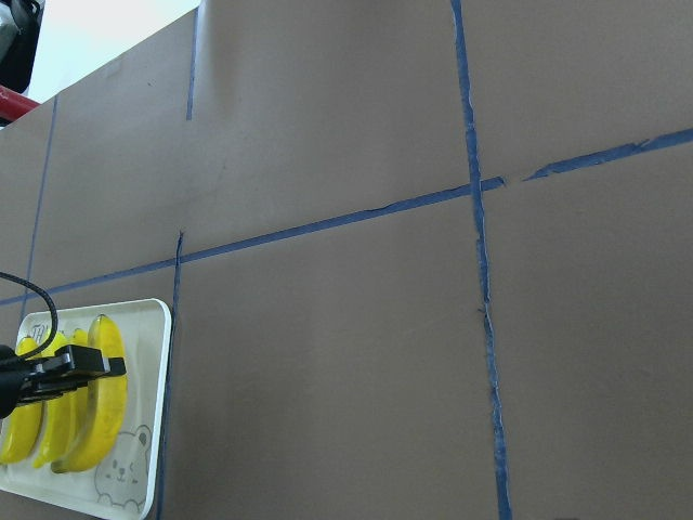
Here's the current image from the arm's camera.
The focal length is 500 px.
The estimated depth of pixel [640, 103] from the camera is 38.3 centimetres.
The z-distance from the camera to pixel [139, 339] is 65.5 centimetres.
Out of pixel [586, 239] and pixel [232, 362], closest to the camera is pixel [586, 239].
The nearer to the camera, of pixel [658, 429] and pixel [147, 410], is pixel [658, 429].
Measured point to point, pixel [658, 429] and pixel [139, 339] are 57.9 centimetres apart.
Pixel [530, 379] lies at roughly 38.3 centimetres from the camera.
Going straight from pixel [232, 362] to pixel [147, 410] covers 14.8 centimetres.
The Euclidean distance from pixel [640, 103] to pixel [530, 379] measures 22.8 centimetres.
